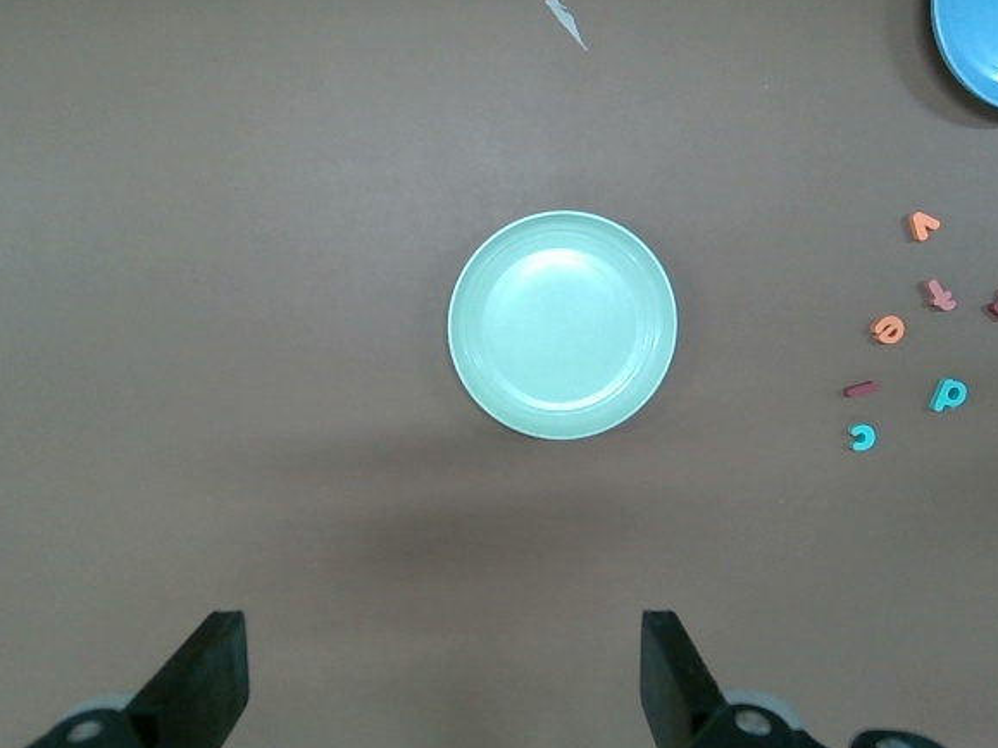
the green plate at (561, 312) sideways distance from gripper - Right 7.4 cm.
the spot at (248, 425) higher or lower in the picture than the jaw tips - Higher.
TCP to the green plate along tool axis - 43.5 cm.
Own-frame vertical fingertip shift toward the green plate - Up.
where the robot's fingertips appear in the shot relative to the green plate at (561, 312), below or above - Below.
